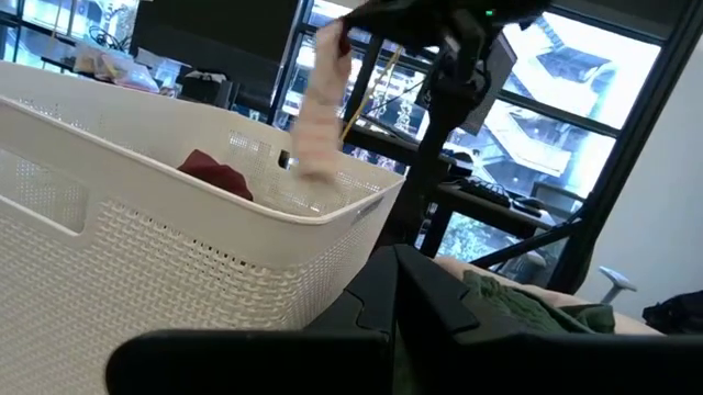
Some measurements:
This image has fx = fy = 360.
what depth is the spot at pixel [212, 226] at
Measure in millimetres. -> 147 millimetres, roughly.
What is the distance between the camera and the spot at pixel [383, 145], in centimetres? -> Approximately 113 centimetres.
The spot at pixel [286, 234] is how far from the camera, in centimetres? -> Its depth is about 14 centimetres.
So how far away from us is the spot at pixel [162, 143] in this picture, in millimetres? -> The camera is 418 millimetres from the spot at pixel [162, 143].
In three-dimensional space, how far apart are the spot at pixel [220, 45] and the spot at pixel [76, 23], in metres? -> Straight line: 1.19 metres.
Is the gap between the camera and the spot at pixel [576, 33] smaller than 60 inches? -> no
